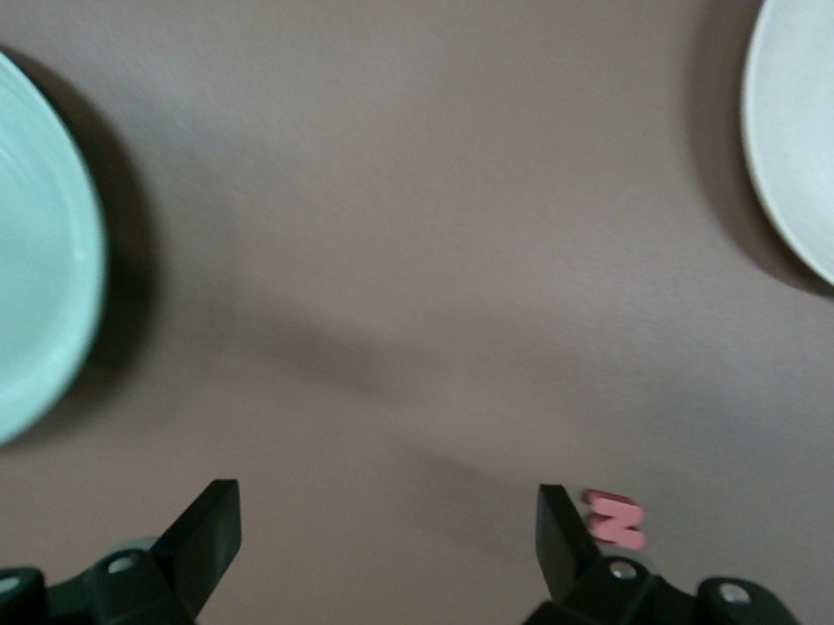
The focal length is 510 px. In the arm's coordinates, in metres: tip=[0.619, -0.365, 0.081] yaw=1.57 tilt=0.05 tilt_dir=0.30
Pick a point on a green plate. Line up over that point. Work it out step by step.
Green plate: pixel (50, 215)
Going straight down, the gripper lands at: (397, 420)
Gap right in the image ≈ -0.154 m
Gap up in the image ≈ 0.103 m
Image right, in the arm's axes = (cos(yaw), sin(yaw)) = (cos(1.57), sin(1.57)) = (0.001, 1.000)
Image up, in the arm's axes = (-sin(yaw), cos(yaw)) = (-1.000, 0.001)
Move = gap right × image right + gap up × image up = -0.154 × (0.001, 1.000) + 0.103 × (-1.000, 0.001) = (-0.103, -0.154) m
Goal = tip + move = (0.619, -0.365) + (-0.103, -0.154) = (0.516, -0.519) m
Distance to move = √((-0.103)² + (-0.154)²) = 0.185 m
Lined up already (within 0.02 m)? 0.185 ≥ 0.02, so no
